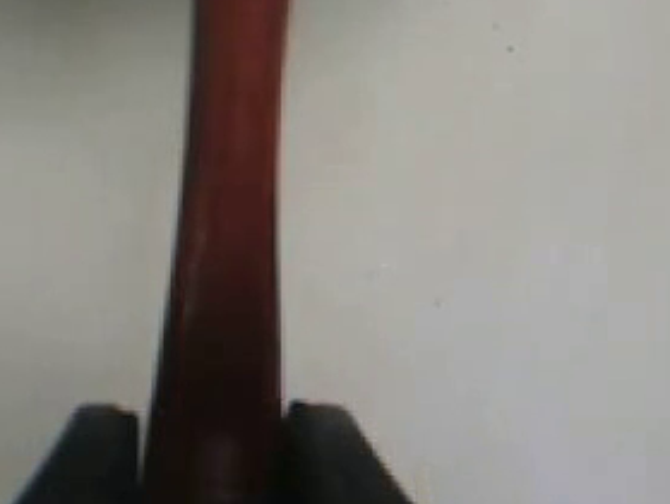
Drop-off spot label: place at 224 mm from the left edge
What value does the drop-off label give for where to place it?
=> The label gives 224 mm from the left edge.
For the spot at 421,421 and the spot at 258,265, which is farther from the camera? Answer in a sentence.
=> My answer is the spot at 421,421.
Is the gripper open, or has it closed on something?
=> It looks closed around a long, slender object.
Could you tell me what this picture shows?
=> A blurry close-up shows a long, glossy reddish-brown object between two dark gripper fingers, against a plain pale surface.
which is nearer, the spot at 536,78 or the slim reddish-brown wooden spoon seen at 236,10
Answer in a sentence.
=> The nearer one is the slim reddish-brown wooden spoon seen at 236,10.
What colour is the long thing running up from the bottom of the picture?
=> It is a dark reddish-brown.
Find the distance between the spot at 421,421 and the slim reddish-brown wooden spoon seen at 236,10. (in millimetres) No need to be exact. Tell me briefly.
=> 233 millimeters
